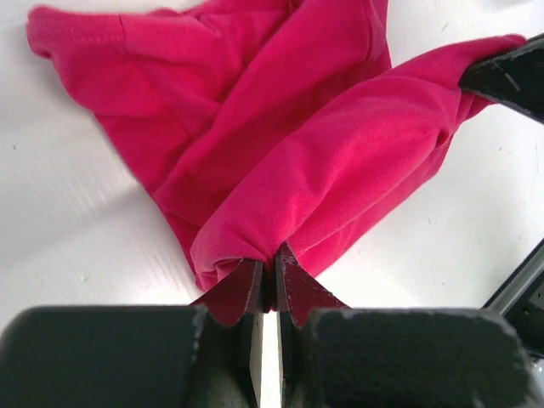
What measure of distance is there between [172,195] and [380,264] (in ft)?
0.723

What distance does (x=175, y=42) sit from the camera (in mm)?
178

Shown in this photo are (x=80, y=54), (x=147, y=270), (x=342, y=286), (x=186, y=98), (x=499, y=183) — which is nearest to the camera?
(x=80, y=54)

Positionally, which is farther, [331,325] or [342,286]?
[342,286]

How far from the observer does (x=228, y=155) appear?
0.218 metres

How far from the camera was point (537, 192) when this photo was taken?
48.0 cm

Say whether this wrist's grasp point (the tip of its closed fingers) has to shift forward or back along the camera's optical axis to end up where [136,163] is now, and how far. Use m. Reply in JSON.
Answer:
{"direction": "forward", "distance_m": 0.056}

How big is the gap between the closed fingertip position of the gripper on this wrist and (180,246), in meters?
0.103

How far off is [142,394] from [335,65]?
247mm

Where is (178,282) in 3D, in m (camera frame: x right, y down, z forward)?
(-0.065, 0.047, 0.235)

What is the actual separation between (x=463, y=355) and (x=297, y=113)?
0.221 meters

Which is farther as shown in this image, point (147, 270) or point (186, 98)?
point (147, 270)

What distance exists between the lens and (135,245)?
218mm

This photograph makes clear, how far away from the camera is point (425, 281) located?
37.4 cm

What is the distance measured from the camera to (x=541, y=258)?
51.5 centimetres

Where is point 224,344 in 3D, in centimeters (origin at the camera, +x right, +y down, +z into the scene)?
(-0.6, 1.7, 4.5)

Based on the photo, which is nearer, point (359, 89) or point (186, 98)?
point (359, 89)

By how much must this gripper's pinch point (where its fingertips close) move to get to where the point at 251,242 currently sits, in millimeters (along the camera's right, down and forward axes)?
(-5, -7, -29)

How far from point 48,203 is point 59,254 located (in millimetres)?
31

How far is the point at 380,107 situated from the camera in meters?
0.159

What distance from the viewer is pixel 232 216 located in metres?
0.130

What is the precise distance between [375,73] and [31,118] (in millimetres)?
235

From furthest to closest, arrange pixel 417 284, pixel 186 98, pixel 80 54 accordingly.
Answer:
1. pixel 417 284
2. pixel 186 98
3. pixel 80 54

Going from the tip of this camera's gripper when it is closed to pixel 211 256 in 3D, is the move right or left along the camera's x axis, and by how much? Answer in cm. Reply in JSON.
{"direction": "left", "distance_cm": 2.1}

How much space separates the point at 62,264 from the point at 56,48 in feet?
0.395

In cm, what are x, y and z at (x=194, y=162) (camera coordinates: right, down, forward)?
(-4.9, -3.4, 21.0)

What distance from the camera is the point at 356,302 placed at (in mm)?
324
